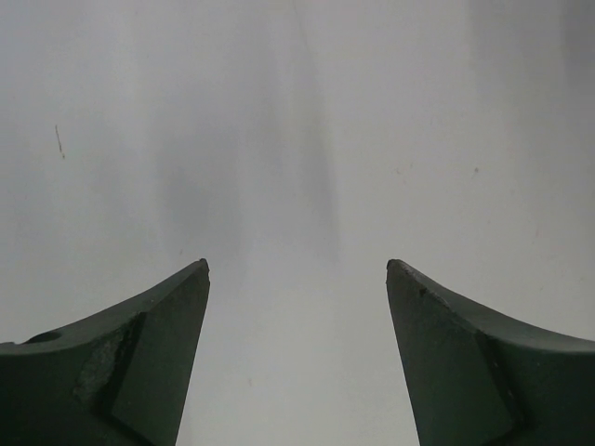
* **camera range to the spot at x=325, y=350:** 0.314 m
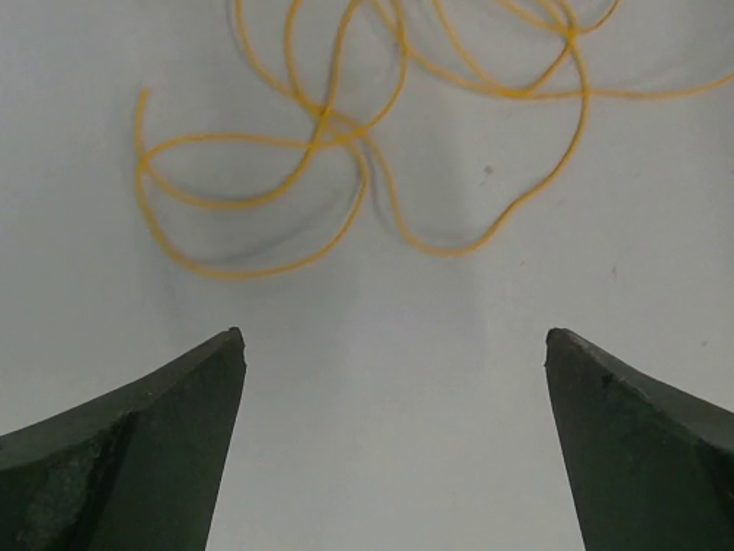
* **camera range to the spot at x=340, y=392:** 0.268 m
